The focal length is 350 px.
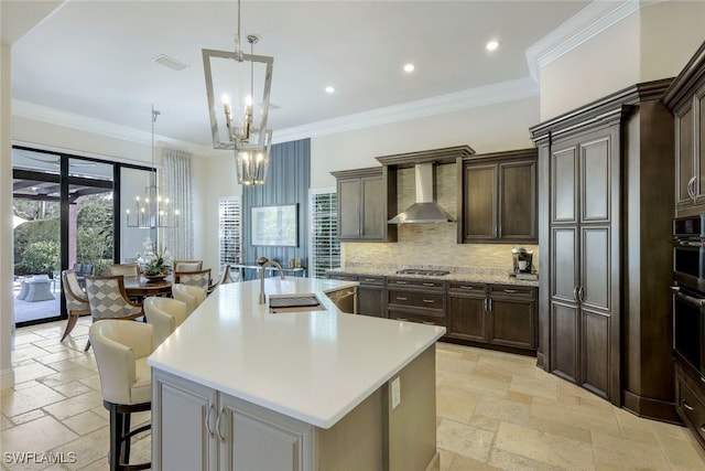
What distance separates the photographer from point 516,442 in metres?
2.55

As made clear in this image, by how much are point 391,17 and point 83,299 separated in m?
5.28

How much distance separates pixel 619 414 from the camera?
2.93m

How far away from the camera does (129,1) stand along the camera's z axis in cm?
309

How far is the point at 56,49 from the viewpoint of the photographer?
12.7 ft

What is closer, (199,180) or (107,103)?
(107,103)

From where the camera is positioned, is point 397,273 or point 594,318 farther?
point 397,273

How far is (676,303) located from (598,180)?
3.83 feet

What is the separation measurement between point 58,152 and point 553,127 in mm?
7479

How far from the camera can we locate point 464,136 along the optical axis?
5242mm

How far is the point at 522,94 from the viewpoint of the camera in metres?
4.79

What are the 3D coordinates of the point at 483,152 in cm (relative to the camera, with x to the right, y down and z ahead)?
(188, -119, 510)

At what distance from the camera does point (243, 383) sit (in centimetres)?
140

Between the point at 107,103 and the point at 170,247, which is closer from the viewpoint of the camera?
the point at 107,103

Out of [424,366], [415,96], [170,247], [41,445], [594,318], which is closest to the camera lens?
[424,366]

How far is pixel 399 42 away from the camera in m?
3.79

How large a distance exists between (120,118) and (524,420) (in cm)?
731

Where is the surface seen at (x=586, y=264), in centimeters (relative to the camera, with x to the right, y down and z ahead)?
(221, 27, 333)

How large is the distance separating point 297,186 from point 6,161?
4139mm

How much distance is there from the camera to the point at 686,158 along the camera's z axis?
8.52 feet

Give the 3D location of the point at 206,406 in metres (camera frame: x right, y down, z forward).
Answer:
(-0.63, 0.74, 1.53)

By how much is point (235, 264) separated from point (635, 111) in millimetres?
7022

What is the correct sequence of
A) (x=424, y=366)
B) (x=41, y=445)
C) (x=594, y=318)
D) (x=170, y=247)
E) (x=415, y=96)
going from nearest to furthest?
(x=424, y=366) < (x=41, y=445) < (x=594, y=318) < (x=415, y=96) < (x=170, y=247)
